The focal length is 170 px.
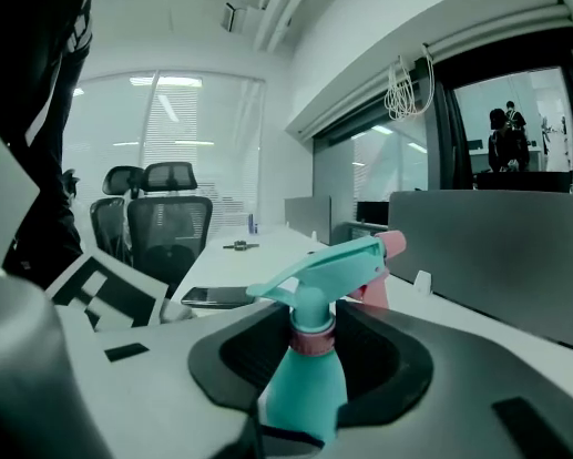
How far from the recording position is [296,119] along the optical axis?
135.4cm

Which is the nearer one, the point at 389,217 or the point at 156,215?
the point at 389,217

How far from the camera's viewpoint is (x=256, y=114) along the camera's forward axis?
5.033ft

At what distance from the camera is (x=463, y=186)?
1.699 feet

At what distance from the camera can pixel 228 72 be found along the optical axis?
1.344 m

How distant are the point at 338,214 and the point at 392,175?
72.7 cm

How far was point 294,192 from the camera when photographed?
1810 mm

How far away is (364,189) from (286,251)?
985 mm

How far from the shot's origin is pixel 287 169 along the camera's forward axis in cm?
173.7

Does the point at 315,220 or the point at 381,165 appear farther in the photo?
the point at 381,165

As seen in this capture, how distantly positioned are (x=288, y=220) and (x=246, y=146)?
0.887 meters

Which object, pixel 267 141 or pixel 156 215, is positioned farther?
pixel 267 141

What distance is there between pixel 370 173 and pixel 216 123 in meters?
1.540

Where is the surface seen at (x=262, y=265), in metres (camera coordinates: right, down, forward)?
(-0.086, 0.126, 0.587)

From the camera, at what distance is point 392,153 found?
988mm

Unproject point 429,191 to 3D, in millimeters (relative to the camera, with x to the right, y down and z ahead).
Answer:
(316, -84, 287)

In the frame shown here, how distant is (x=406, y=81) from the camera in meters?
0.517

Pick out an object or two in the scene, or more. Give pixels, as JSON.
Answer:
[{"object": "ring-shaped pink collar", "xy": [311, 343]}]
